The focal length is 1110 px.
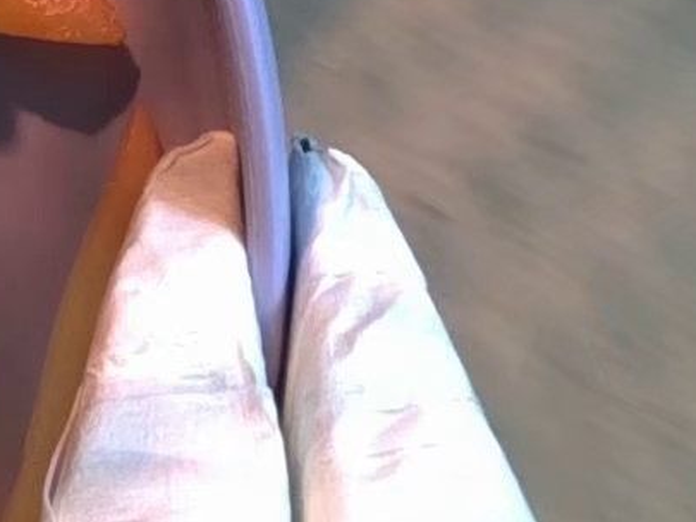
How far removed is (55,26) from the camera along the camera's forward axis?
0.460 feet

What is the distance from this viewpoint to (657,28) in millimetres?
186

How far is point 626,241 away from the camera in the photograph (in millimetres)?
195

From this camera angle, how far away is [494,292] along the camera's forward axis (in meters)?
0.205

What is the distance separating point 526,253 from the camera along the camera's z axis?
0.201 metres

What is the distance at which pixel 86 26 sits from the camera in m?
0.140

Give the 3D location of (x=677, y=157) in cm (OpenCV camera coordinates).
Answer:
(5.1, -1.7, 19.0)

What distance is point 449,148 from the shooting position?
20.2 centimetres

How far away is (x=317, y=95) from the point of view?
0.682 feet

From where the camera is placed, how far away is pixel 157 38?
0.450ft
